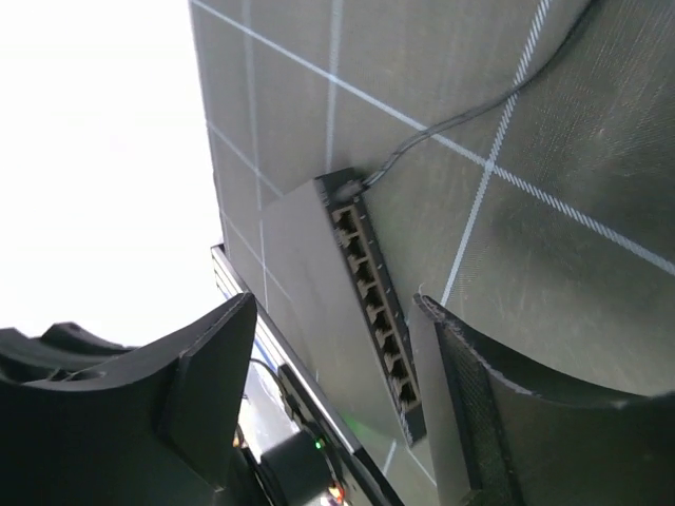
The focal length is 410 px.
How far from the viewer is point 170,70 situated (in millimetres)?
413

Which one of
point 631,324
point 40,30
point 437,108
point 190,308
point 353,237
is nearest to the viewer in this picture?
point 631,324

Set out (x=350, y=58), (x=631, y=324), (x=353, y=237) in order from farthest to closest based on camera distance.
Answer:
(x=353, y=237), (x=350, y=58), (x=631, y=324)

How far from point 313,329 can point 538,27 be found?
0.224m

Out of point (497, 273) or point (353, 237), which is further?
point (353, 237)

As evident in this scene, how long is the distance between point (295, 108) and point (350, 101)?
60mm

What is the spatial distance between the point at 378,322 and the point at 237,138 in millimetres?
221

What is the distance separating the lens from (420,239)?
0.651ft

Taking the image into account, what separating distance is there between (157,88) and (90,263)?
0.233 m

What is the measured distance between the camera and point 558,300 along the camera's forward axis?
0.146 metres

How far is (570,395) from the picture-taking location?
0.215 ft

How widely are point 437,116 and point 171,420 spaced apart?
140 millimetres

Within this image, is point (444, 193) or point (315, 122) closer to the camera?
point (444, 193)

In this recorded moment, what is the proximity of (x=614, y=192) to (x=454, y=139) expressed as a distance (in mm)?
61

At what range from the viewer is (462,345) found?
0.094m

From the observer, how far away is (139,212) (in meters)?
0.493

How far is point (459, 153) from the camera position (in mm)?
160

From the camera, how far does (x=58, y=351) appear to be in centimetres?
24.5

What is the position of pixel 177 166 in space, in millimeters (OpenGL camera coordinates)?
(-188, 101, -479)

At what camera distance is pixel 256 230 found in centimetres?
40.0

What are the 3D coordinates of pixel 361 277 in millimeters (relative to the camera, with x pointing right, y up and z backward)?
(12, -14, -226)

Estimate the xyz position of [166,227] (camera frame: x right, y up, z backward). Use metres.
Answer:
(-0.220, 0.032, -0.524)

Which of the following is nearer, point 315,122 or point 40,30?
point 315,122
